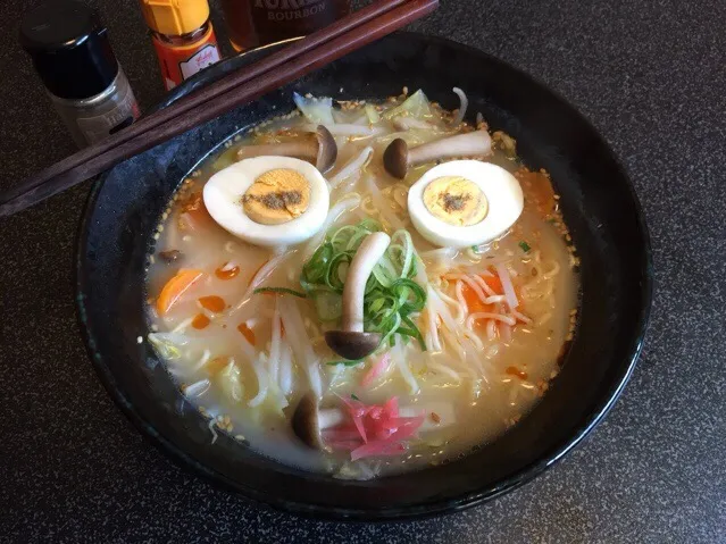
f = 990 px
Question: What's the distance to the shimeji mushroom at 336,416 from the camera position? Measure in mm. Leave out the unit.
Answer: 372

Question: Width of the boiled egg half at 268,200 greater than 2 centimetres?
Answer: yes

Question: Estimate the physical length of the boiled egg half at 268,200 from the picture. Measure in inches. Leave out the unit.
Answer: 2

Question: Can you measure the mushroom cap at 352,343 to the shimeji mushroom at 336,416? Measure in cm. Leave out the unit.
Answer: 3

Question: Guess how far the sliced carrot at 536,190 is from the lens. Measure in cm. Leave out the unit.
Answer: 43

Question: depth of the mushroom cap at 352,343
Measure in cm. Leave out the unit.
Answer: 36

